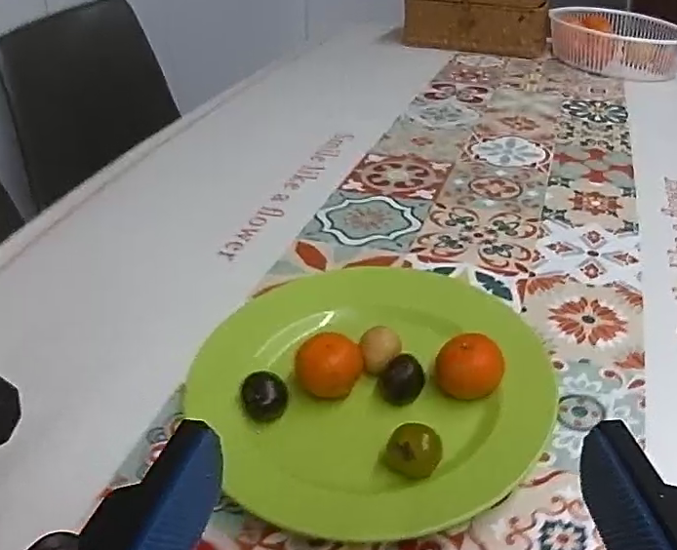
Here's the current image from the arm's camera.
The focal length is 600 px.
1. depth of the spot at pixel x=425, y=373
37.1 centimetres
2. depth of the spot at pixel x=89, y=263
51.9 centimetres
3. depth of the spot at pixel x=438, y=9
99.7 centimetres
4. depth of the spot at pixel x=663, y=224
50.6 centimetres
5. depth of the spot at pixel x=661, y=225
50.3 centimetres
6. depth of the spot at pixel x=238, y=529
29.6 centimetres
